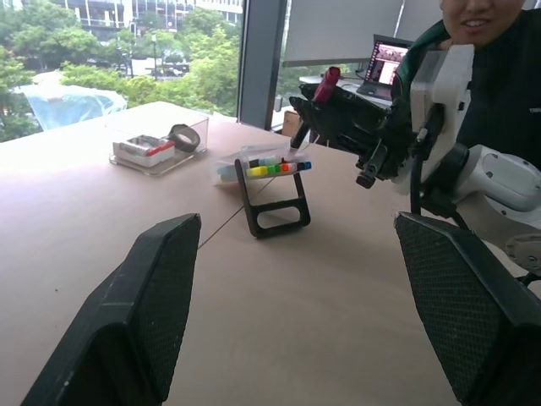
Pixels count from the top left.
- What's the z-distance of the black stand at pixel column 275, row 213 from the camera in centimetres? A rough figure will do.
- 44 cm.
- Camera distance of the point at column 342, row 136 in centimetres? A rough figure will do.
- 26 cm.
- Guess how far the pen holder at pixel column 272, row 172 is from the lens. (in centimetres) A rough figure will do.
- 39 cm.
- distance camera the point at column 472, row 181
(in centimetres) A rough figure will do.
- 24 cm.
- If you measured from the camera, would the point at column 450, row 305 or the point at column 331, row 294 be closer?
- The point at column 450, row 305.
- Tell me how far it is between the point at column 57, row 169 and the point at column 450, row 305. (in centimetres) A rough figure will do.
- 53 cm.
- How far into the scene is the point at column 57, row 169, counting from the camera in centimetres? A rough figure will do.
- 47 cm.
